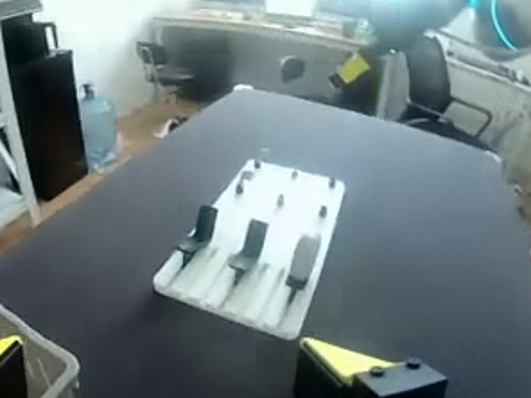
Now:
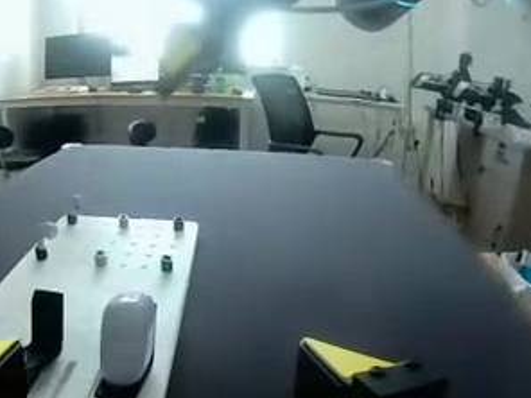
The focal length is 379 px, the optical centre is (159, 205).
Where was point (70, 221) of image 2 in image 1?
[256, 166]
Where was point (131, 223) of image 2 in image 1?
[300, 175]
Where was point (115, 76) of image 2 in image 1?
[269, 6]
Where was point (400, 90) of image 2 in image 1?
out of view
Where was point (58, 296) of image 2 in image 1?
[264, 226]
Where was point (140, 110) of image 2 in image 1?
[292, 45]
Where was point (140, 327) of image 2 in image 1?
[316, 253]
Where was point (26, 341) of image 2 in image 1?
[236, 250]
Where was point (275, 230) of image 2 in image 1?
[396, 201]
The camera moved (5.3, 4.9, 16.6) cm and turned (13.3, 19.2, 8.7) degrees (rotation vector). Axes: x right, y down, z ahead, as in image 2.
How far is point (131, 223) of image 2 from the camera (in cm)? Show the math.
Same point in image 1: (300, 175)
Lens distortion: too large to triangulate
Depth by eye ≈ 41.7 cm
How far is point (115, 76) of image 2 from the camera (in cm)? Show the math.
Same point in image 1: (269, 6)
Lens distortion: too large to triangulate
Depth by eye ≈ 252.4 cm
